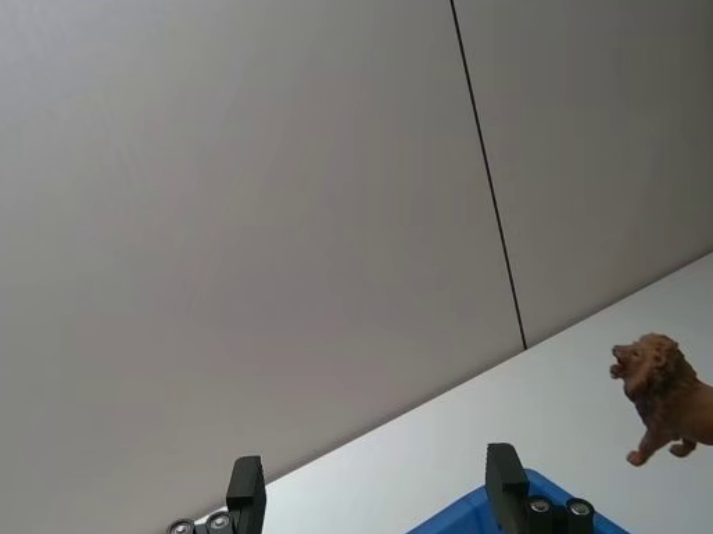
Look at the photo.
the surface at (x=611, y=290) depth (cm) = 74.0
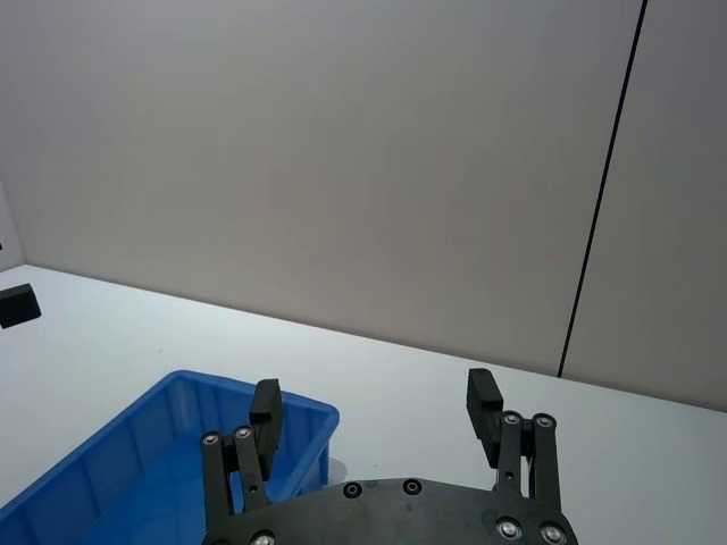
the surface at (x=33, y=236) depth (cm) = 84.2
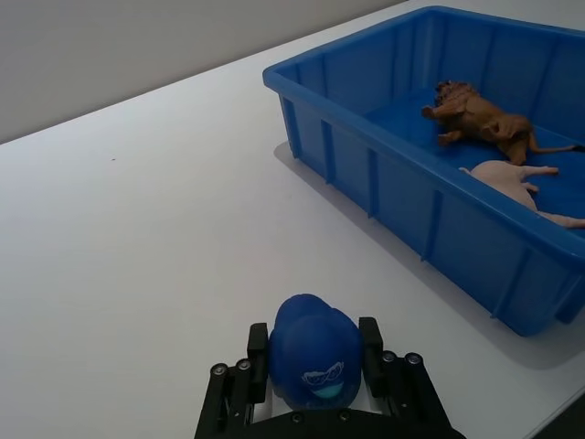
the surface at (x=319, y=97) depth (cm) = 21.0
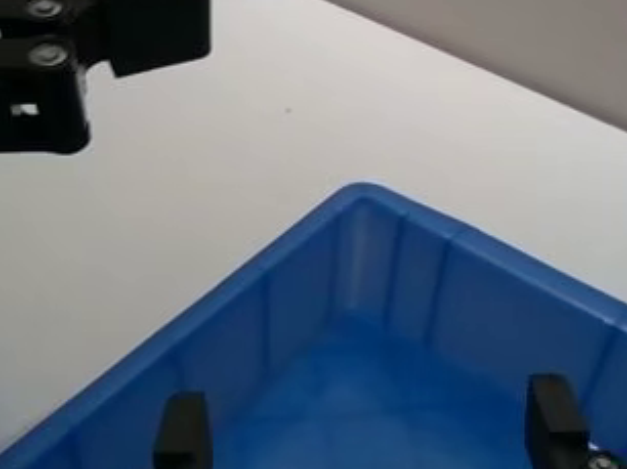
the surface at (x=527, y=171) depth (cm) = 48.5
